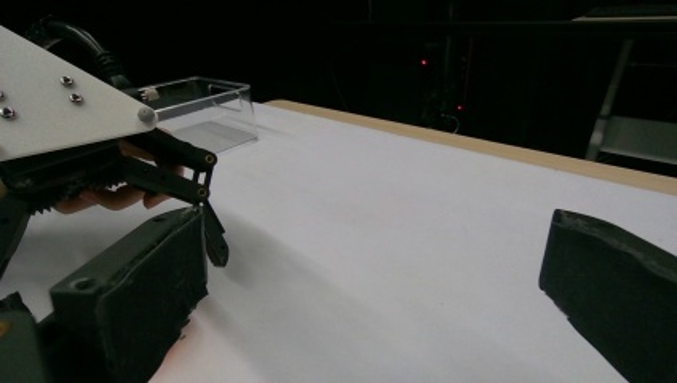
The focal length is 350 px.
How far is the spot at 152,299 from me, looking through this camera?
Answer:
0.068 metres.
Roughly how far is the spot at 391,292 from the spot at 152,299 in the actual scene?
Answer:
0.187 metres.
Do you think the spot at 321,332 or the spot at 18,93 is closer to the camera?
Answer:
The spot at 18,93.
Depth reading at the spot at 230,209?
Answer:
0.343 metres.
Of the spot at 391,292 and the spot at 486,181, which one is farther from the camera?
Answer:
The spot at 486,181.
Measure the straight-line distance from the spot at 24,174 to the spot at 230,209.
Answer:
0.189 metres.
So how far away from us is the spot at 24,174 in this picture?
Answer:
0.160 metres.
